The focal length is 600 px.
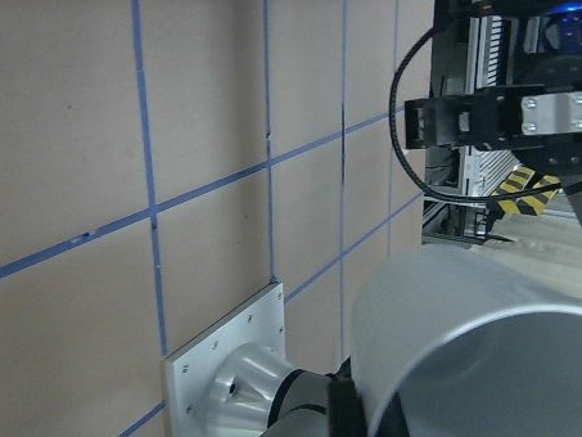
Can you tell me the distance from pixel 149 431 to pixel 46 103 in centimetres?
41.3

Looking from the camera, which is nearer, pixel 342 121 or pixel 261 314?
pixel 261 314

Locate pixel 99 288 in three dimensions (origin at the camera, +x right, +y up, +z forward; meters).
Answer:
(-0.199, -0.073, 0.632)

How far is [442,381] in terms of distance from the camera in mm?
228

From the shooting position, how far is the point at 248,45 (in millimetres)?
785

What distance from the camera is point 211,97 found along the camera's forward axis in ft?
2.419

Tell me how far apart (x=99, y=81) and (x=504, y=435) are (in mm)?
510

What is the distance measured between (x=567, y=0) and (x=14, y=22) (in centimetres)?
42.5

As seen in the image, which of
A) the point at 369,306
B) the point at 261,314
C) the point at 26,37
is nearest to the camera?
the point at 369,306

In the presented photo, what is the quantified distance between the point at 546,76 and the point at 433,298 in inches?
9.32

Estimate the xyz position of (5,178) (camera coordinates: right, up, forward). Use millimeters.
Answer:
(-243, 35, 518)

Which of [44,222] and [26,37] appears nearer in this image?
[26,37]

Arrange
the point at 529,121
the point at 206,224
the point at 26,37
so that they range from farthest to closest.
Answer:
1. the point at 206,224
2. the point at 26,37
3. the point at 529,121

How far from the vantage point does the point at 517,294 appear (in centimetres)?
14.6

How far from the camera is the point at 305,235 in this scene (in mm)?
1008

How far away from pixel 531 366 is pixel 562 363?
0.017 metres

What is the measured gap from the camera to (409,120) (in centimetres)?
29.6

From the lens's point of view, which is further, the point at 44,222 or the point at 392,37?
the point at 392,37

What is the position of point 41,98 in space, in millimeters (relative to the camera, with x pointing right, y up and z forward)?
(-220, 107, 535)

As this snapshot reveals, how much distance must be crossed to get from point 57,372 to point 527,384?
0.515m

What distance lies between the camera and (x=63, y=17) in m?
0.540

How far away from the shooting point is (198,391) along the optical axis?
796mm

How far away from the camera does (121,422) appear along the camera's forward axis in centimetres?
69.3
